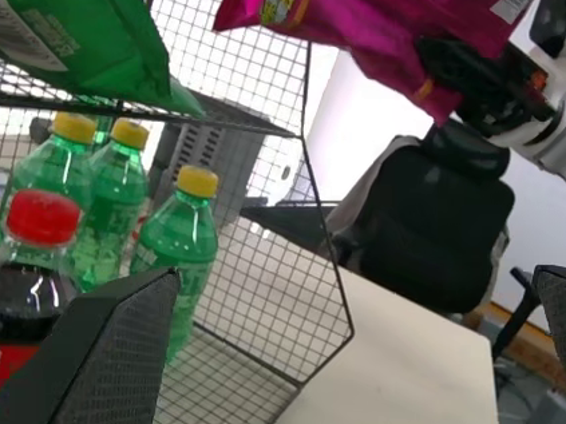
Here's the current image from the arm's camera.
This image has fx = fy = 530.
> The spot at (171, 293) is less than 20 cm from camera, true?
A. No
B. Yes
B. Yes
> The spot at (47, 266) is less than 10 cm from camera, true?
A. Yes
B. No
B. No
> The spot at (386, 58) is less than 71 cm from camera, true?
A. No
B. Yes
B. Yes
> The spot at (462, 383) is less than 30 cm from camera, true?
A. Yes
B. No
B. No
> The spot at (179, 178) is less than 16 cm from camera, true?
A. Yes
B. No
B. No
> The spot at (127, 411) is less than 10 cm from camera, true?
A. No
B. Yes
B. Yes
